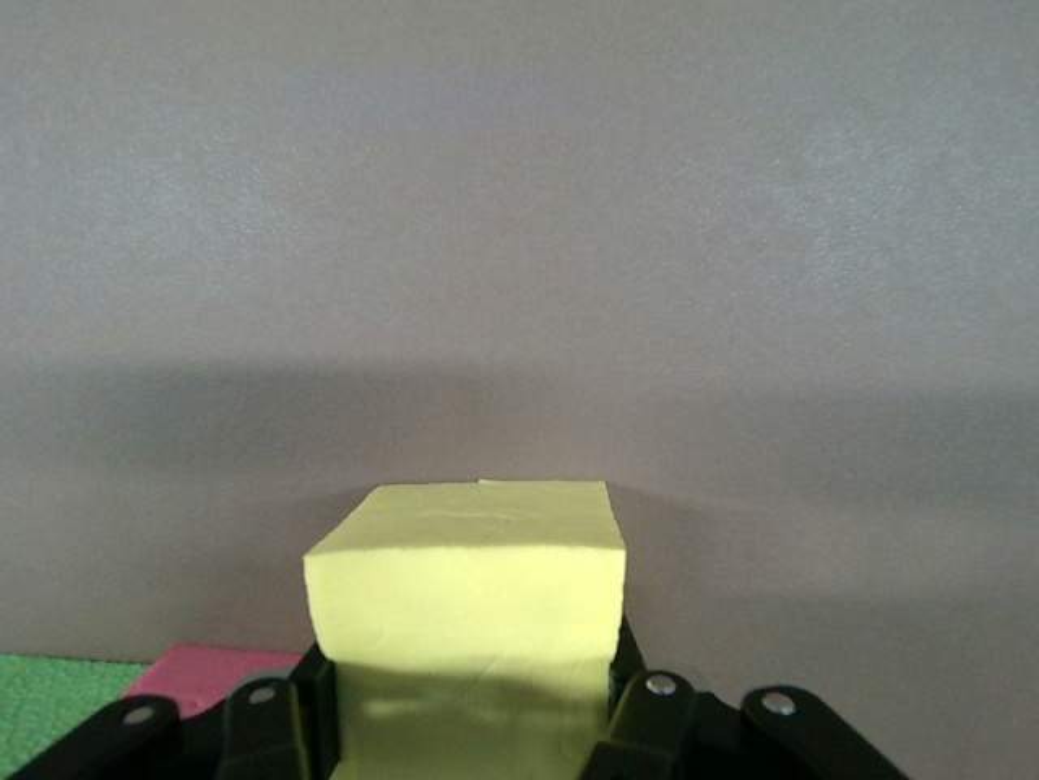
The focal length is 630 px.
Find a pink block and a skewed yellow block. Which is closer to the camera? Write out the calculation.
Pink block: pixel (192, 675), depth ≈ 18.1 cm
Skewed yellow block: pixel (466, 600), depth ≈ 12.1 cm
Compare the depths: 12.1 < 18.1
Closer: skewed yellow block
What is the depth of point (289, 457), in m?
0.185
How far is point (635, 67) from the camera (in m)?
0.164
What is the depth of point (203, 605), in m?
0.194
